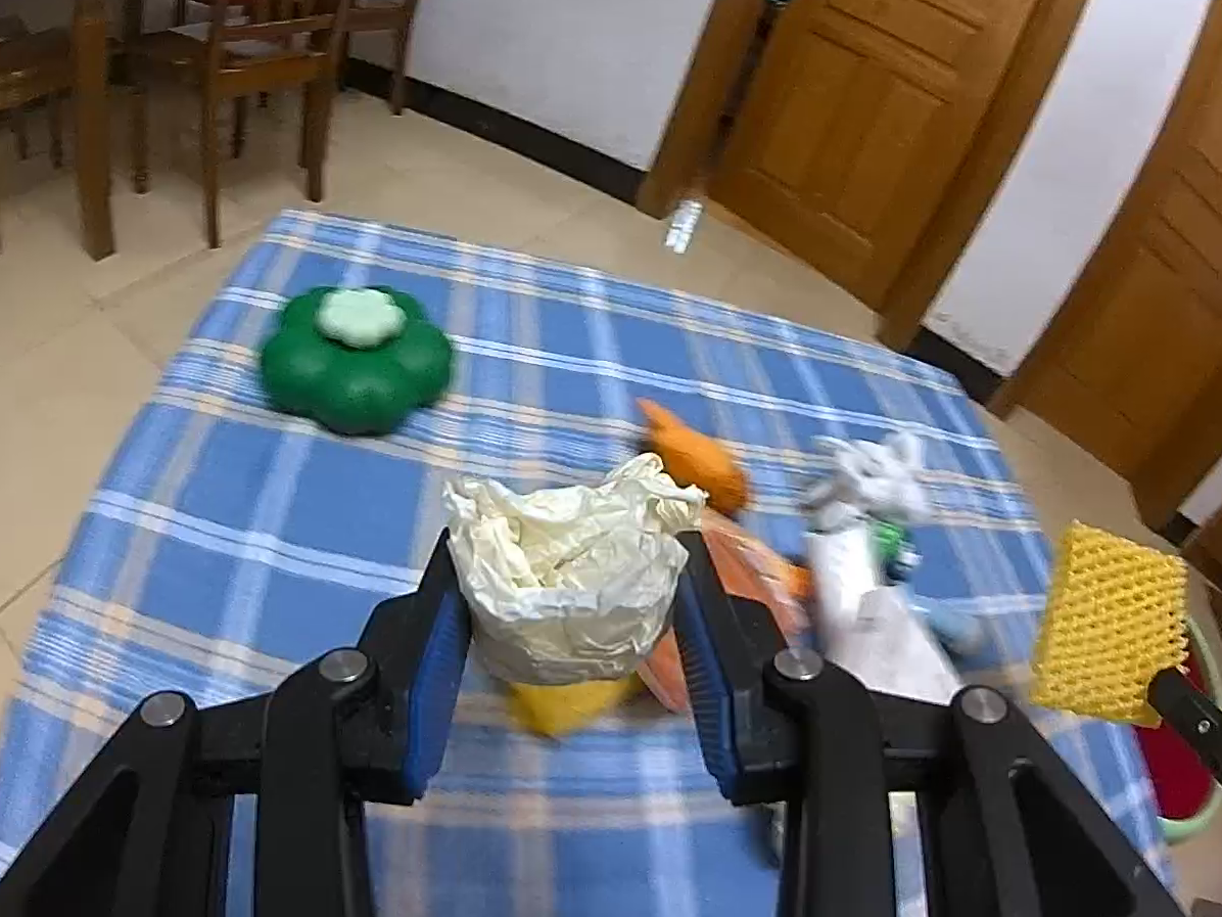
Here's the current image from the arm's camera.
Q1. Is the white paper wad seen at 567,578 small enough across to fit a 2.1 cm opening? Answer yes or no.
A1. No

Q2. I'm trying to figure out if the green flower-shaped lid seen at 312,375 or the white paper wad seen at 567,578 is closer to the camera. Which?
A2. The white paper wad

